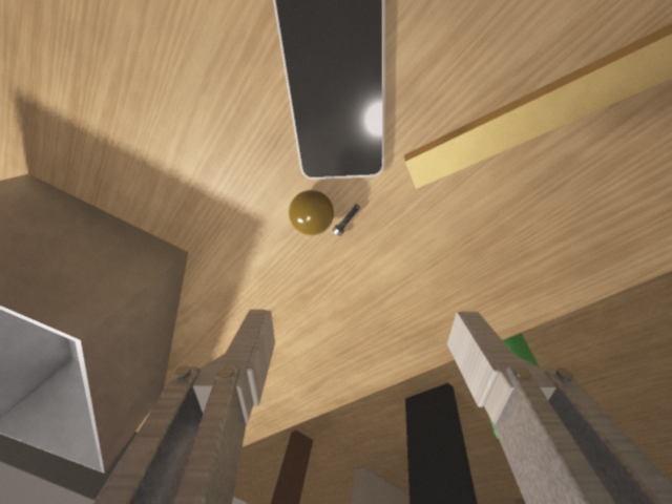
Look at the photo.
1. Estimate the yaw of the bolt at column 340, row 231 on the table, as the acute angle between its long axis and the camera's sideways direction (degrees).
56
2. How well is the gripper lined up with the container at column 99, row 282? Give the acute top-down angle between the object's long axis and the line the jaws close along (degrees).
64
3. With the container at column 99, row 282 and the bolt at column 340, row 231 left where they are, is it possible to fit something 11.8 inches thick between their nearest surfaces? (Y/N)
N
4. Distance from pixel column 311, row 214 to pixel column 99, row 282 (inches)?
8.1
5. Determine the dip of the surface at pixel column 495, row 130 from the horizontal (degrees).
0
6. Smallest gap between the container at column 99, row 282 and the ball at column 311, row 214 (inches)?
6.0
